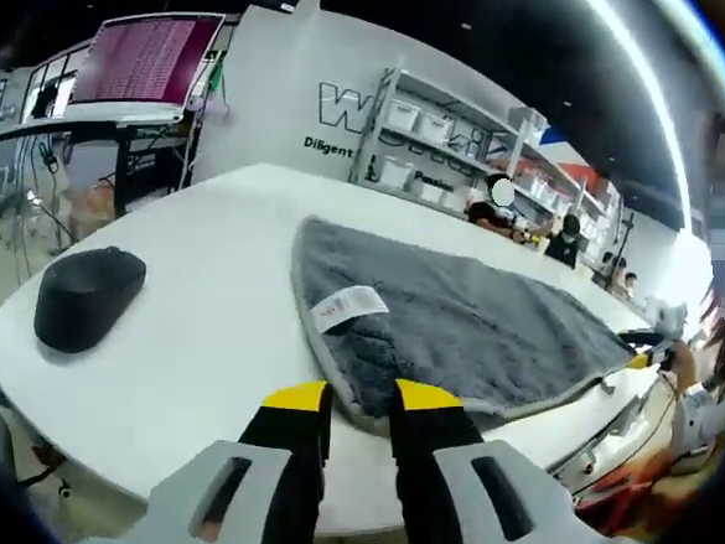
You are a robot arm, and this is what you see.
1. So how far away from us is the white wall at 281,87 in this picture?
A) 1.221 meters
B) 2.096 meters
B
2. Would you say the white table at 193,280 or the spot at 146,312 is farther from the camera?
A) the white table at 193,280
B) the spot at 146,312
A
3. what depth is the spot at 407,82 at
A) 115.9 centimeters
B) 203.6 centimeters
B
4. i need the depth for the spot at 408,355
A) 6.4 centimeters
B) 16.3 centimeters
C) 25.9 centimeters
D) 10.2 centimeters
B
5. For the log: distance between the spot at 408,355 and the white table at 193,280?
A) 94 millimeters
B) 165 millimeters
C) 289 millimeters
B
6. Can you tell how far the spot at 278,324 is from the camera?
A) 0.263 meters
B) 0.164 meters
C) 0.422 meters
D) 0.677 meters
B
